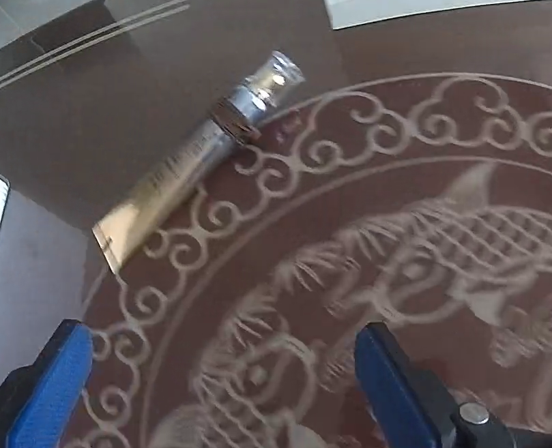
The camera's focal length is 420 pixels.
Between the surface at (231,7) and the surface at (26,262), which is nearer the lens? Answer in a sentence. Of the two, the surface at (26,262) and the surface at (231,7), the one nearest the camera is the surface at (26,262).
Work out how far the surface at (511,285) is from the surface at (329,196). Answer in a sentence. The 3D distance between the surface at (511,285) and the surface at (329,196) comes to 9.1 cm.
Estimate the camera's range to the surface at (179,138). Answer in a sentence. The image puts the surface at (179,138) at a depth of 23.0 cm.
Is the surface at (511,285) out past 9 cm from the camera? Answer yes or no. Yes.
